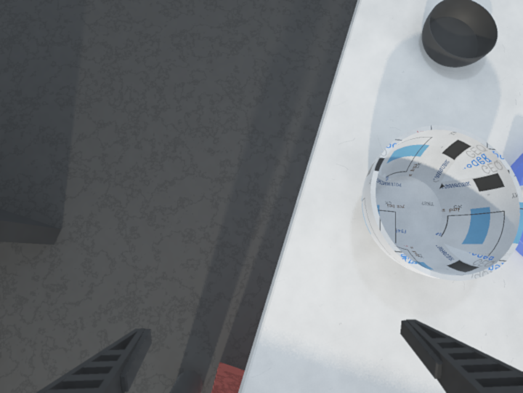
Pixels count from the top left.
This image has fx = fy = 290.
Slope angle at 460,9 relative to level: 76°
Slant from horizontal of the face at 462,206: 57°
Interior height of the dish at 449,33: 2.2 centimeters
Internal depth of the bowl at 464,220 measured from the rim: 6.4 centimeters
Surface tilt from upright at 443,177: 33°
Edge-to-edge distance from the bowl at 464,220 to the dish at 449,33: 12.1 centimeters
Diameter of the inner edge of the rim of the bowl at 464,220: 12.4 centimeters
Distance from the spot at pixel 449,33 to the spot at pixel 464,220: 23.6 centimeters
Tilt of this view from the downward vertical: 12°
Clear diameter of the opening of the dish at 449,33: 7.9 centimeters
